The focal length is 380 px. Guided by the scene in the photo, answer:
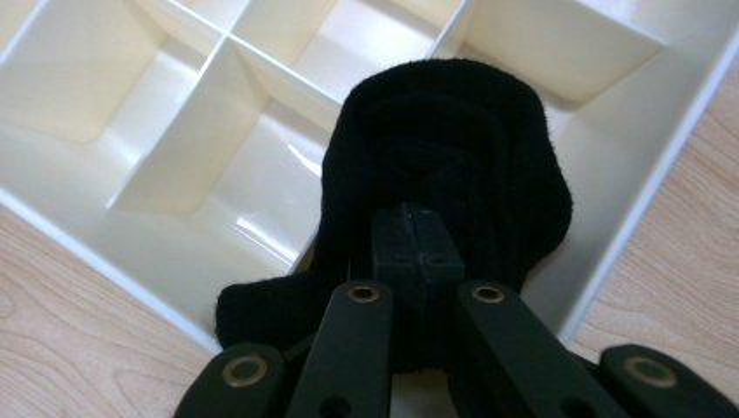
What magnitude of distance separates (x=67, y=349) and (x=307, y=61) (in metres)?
0.16

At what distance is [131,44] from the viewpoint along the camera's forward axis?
15.2cm

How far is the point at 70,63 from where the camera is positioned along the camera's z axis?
0.14 meters

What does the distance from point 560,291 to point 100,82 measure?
0.18m

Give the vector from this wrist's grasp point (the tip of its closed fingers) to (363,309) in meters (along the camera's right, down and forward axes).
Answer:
(-0.010, 0.009, -0.046)

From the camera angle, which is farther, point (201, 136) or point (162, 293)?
point (201, 136)

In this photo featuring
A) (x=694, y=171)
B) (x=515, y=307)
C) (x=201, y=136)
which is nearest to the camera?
(x=515, y=307)

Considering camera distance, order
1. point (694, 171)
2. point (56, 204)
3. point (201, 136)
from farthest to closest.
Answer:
point (694, 171)
point (201, 136)
point (56, 204)

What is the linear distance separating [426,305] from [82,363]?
0.529 feet

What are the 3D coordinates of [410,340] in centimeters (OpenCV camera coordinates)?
(0.9, 2.8, 8.0)

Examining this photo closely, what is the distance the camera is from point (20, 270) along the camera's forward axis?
16.4cm

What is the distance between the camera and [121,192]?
111 mm

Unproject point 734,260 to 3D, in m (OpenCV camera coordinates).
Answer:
(0.144, 0.020, 0.148)

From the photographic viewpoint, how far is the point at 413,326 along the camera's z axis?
80 mm

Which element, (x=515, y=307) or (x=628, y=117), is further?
(x=628, y=117)

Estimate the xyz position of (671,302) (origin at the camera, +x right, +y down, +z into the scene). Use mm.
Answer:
(120, 36, 148)

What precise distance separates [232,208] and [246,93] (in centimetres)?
4.7

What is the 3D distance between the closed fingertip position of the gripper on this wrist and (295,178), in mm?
63

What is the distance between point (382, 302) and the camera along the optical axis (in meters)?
0.07

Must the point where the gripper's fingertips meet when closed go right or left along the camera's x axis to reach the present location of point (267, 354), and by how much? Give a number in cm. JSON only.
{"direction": "left", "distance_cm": 2.5}

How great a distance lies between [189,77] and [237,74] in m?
0.05

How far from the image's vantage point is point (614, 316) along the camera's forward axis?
148 mm

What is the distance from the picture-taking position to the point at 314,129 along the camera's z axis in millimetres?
157

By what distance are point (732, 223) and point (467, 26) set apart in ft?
0.43

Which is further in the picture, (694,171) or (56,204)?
(694,171)

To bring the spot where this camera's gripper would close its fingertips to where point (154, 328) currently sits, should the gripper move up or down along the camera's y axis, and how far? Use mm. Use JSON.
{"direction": "down", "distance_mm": 42}

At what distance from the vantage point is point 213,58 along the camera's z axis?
0.11 metres
